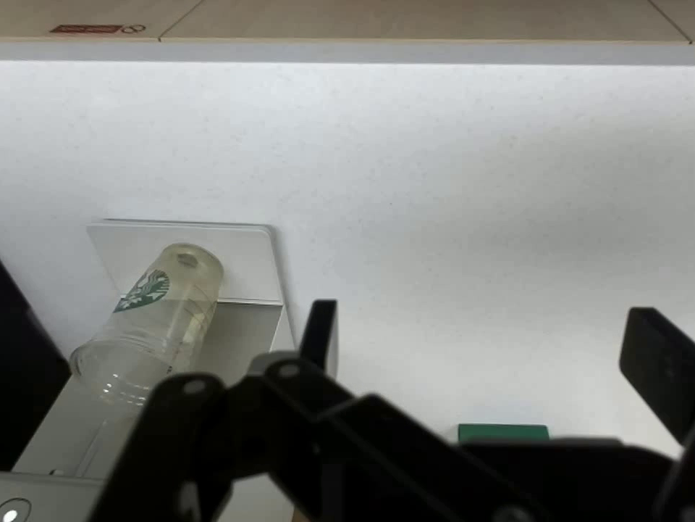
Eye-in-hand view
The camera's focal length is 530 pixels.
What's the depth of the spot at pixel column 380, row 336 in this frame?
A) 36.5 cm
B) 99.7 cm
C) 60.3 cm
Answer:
C) 60.3 cm
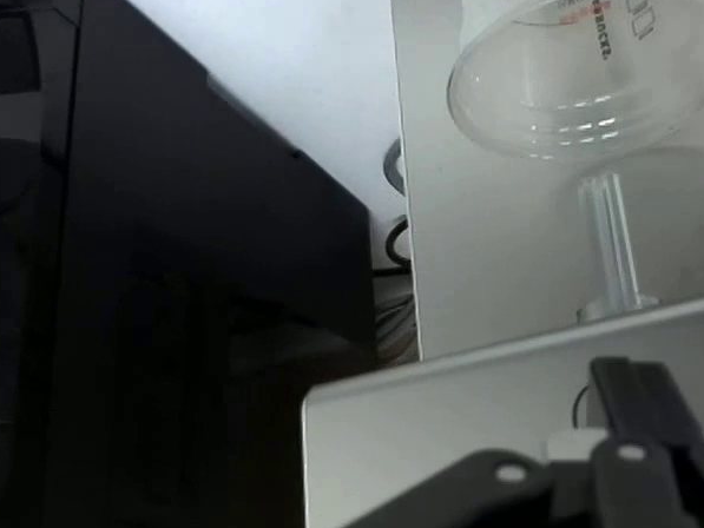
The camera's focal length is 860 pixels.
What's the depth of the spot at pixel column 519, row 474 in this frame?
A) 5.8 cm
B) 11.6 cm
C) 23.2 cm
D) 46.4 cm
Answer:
B) 11.6 cm
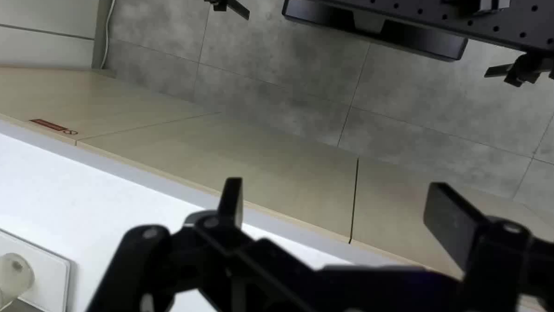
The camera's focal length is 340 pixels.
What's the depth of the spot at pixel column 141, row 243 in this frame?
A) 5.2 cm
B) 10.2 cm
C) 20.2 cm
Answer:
B) 10.2 cm
